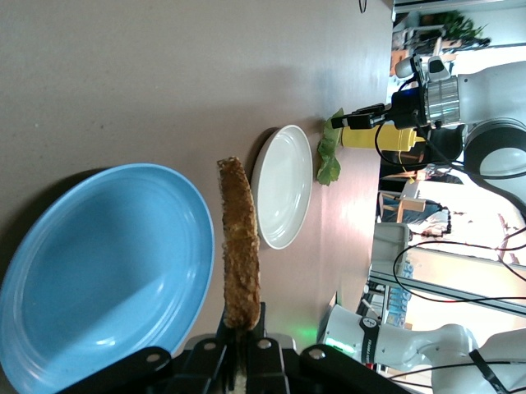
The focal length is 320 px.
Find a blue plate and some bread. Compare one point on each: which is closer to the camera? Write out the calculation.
Blue plate: at (107, 281), depth ≈ 25.8 cm
Bread: at (240, 223), depth ≈ 14.0 cm
Comparison: 14.0 < 25.8
Closer: bread
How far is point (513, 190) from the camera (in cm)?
52.8
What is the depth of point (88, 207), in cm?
23.7
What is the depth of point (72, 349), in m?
0.236
